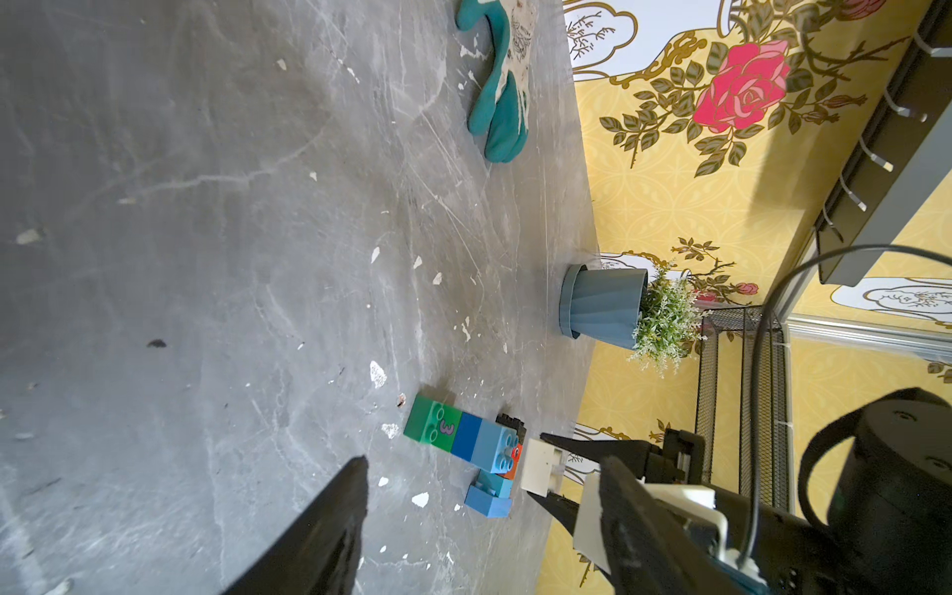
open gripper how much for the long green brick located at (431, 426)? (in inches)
1.6 inches.
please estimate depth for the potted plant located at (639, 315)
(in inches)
21.1 inches.
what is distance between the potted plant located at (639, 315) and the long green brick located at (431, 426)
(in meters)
0.405 meters.
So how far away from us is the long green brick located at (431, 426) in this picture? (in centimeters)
26.8 centimeters.
